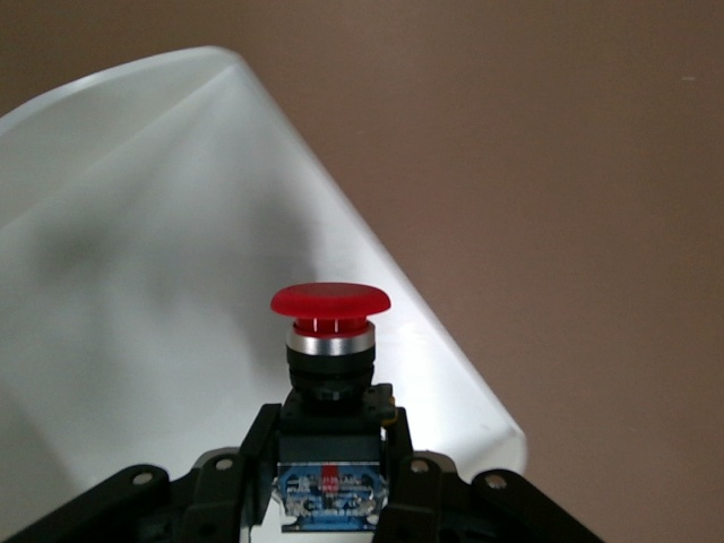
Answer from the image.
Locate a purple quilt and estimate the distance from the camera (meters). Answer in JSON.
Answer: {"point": null, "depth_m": null}
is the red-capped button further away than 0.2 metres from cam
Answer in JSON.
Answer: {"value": false}
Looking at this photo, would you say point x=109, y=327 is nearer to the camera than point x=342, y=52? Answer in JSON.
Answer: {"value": true}
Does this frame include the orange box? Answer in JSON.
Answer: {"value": false}
